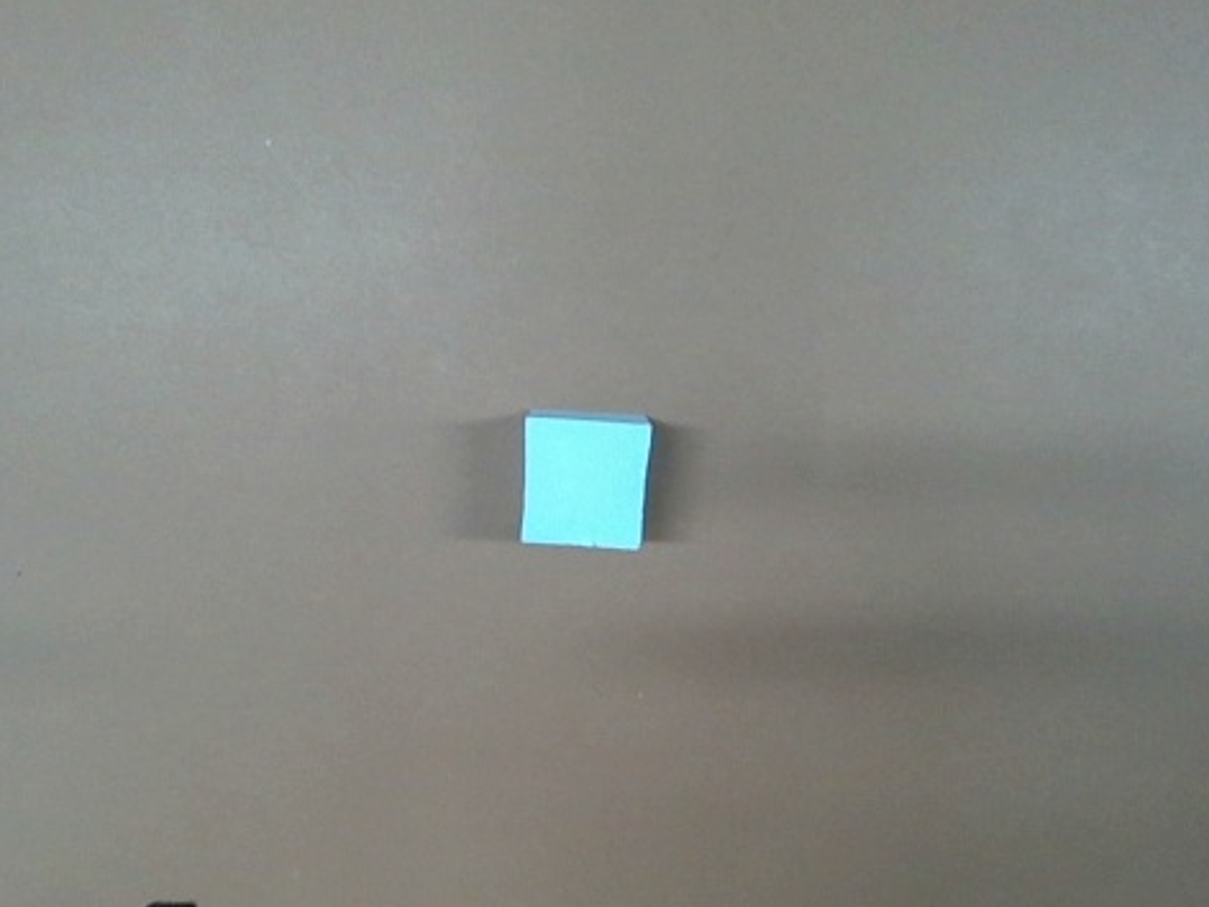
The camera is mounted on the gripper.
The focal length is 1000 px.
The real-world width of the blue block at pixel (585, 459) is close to 57 mm.
